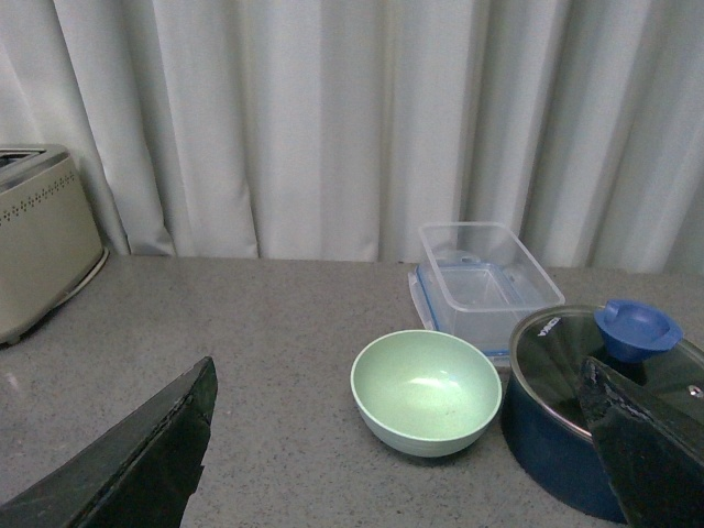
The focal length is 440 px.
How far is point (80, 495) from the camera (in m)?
0.06
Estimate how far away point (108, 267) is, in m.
0.68
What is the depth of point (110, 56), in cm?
53.0
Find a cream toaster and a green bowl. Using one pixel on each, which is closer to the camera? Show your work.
Cream toaster: pixel (52, 252), depth ≈ 56.5 cm
Green bowl: pixel (426, 389), depth ≈ 44.0 cm
Comparison: 44.0 < 56.5
Closer: green bowl
